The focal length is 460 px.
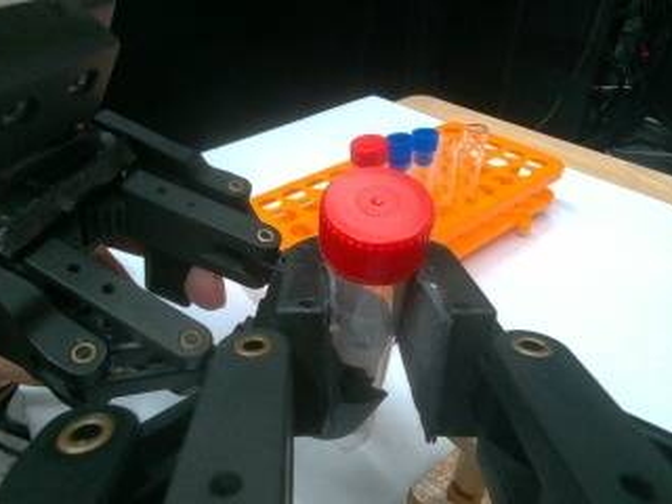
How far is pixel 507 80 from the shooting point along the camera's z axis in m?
1.495

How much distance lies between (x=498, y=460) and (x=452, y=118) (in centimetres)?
60.4

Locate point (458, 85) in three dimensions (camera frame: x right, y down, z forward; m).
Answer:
(0.423, -0.577, 1.586)

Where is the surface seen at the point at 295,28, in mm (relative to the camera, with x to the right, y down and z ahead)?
(-112, -608, 1232)

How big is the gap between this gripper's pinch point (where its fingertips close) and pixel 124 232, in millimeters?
72

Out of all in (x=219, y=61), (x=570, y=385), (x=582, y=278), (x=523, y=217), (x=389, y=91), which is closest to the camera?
(x=570, y=385)

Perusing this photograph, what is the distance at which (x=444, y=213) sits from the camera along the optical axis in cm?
32.6

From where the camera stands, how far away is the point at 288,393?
0.061 meters

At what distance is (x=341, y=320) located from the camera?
85 mm

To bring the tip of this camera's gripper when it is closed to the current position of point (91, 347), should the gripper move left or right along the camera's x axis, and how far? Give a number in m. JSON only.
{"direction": "left", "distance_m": 0.058}

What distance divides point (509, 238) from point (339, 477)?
9.45 inches

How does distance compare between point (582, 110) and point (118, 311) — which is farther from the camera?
point (582, 110)

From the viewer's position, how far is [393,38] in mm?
1528

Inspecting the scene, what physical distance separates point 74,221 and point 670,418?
297mm

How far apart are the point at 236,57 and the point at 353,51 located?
45.2 centimetres

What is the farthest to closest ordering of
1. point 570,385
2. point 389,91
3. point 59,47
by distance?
1. point 389,91
2. point 59,47
3. point 570,385

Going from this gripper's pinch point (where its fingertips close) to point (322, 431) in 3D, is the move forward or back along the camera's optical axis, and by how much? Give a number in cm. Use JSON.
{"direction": "back", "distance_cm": 2.7}

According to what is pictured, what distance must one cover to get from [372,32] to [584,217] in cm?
125.6

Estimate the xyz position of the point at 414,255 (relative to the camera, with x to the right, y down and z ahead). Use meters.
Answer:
(0.012, 0.000, 0.069)

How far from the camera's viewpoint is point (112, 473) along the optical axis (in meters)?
0.051

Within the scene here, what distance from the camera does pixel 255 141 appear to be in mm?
539

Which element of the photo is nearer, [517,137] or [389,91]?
[517,137]

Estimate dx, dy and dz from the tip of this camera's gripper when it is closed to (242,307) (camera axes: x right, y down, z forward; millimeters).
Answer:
(-72, 31, 210)

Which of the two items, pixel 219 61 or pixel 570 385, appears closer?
pixel 570 385

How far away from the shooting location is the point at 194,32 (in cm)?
102.2

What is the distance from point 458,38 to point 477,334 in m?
1.644

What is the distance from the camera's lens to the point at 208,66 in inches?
42.35
